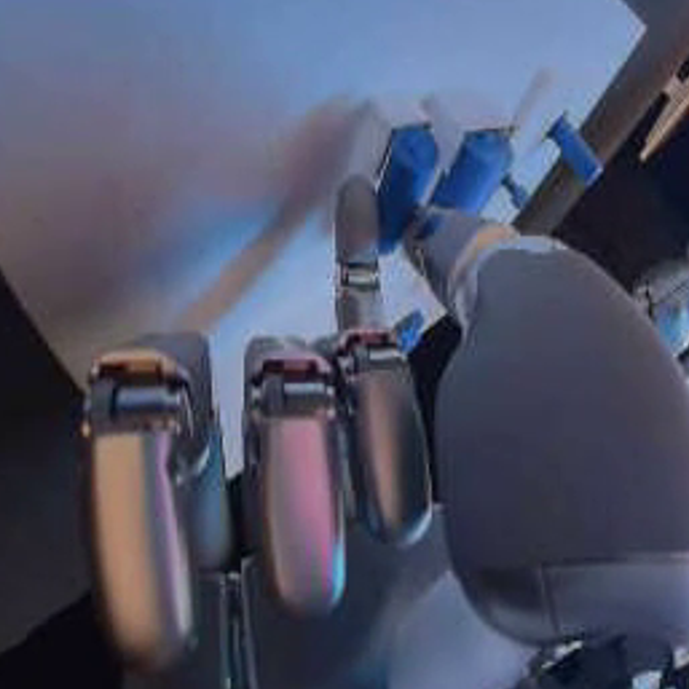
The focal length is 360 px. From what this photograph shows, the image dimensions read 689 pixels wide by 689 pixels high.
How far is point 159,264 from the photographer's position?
0.354ft

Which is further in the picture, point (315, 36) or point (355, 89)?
point (355, 89)

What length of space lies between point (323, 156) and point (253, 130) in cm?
3.2

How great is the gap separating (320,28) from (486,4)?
6.8 centimetres

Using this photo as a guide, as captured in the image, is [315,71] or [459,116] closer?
[315,71]

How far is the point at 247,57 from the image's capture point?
76 mm

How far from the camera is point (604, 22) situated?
0.145m

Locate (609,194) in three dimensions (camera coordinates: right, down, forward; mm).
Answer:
(1308, -594, 1400)

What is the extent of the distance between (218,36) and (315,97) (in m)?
0.036

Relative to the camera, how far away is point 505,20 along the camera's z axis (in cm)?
11.0

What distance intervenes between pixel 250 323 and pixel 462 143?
0.374 ft

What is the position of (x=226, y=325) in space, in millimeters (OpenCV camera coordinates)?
(-53, -6, 159)

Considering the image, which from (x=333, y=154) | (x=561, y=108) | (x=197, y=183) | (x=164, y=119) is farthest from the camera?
(x=561, y=108)

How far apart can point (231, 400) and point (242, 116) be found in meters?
0.157

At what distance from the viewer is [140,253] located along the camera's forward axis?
100mm

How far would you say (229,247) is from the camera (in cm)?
12.5

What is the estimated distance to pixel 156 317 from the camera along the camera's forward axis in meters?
0.125

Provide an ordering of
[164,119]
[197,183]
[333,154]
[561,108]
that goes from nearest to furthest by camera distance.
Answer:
[164,119] < [197,183] < [333,154] < [561,108]

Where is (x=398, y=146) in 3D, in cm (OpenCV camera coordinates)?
(1.6, -5.3, 11.1)

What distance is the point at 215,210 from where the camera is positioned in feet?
0.354

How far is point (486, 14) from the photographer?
10.4cm

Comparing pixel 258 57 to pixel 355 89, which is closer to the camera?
pixel 258 57

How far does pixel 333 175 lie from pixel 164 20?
8.0cm
